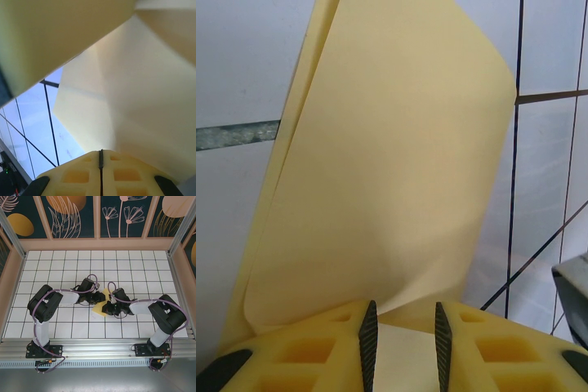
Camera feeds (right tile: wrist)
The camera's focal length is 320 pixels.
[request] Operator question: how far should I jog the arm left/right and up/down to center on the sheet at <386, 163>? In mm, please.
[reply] left by 6, up by 39
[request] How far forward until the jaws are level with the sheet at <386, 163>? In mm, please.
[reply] 21
